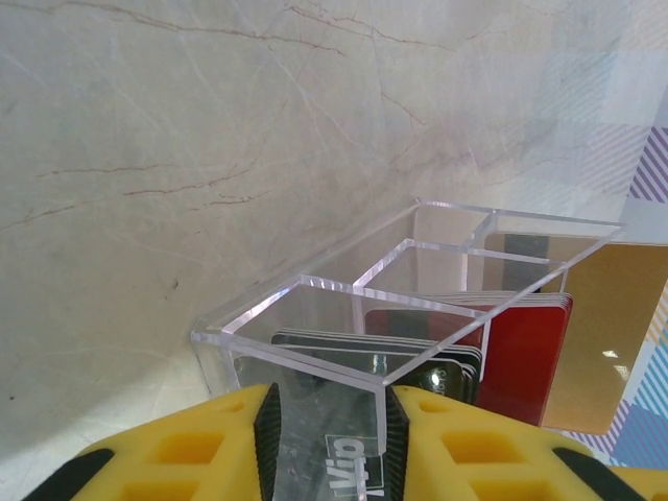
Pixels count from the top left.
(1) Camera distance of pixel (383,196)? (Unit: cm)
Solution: 14.0 centimeters
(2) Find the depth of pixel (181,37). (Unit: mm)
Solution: 79 millimeters
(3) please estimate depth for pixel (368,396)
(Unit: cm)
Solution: 8.9 centimeters
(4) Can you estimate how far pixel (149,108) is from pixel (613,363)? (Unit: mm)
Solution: 167 millimeters
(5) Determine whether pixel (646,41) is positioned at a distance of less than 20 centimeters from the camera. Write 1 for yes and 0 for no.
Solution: 0
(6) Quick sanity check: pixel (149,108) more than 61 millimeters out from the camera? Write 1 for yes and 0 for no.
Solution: 1
